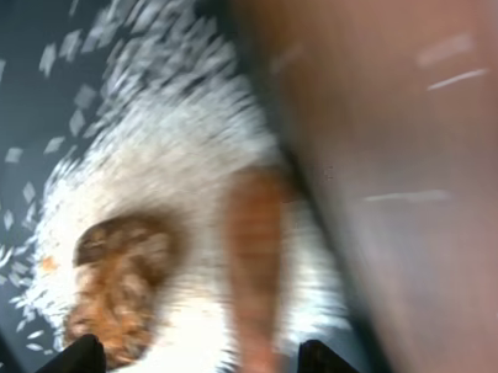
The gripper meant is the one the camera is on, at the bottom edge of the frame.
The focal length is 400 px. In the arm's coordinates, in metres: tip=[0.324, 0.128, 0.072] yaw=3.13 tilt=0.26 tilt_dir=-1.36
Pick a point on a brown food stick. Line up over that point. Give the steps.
Brown food stick: at (257, 196)
Spot straight below the gripper: (210, 259)
Gap right in the image ≈ 0.016 m
Gap up in the image ≈ 0.032 m
Image right, in the arm's axes = (cos(yaw), sin(yaw)) = (cos(3.13), sin(3.13)) = (-1.000, 0.012)
Image up, in the arm's axes = (-sin(yaw), cos(yaw)) = (-0.012, -1.000)
Move = gap right × image right + gap up × image up = 0.016 × (-1.000, 0.012) + 0.032 × (-0.012, -1.000) = (-0.016, -0.032) m
Target = tip + move = (0.324, 0.128) + (-0.016, -0.032) = (0.308, 0.096) m
Distance to move = √((-0.016)² + (-0.032)²) = 0.036 m
Already lined up (within 0.02 m)? 0.036 ≥ 0.02, so no
